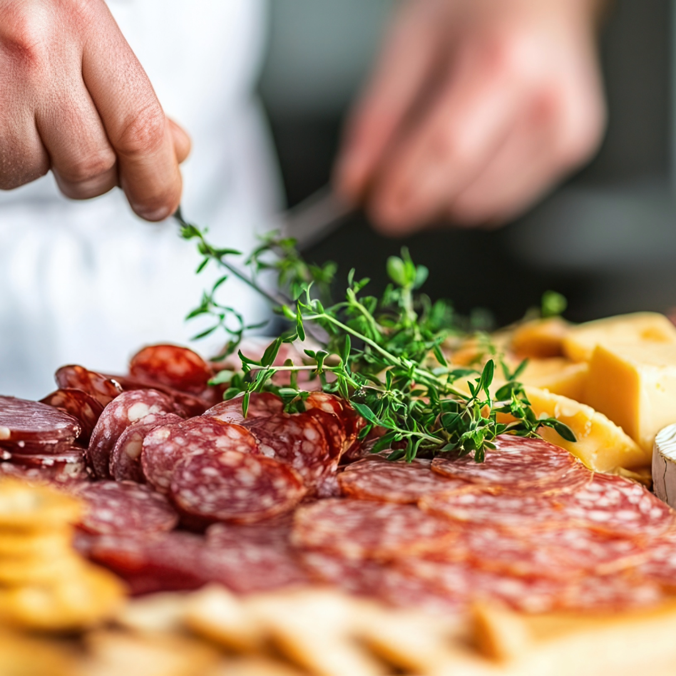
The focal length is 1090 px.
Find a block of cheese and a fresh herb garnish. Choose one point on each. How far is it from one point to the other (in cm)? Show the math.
Block of cheese: pixel (588, 433), depth ≈ 39.5 cm
Fresh herb garnish: pixel (371, 352), depth ≈ 39.5 cm
Difference in the image plane ≈ 8.4 cm
Depth difference = 39.5 - 39.5 = 0.0 cm
Total distance = √(difference in the image plane² + depth difference²) = √(8.4² + 0.0²) = 8.4 cm
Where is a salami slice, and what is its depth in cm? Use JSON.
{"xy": [370, 529], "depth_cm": 30.9}
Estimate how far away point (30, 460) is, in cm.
34.3
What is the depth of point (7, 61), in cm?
38.2
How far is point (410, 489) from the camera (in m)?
0.336
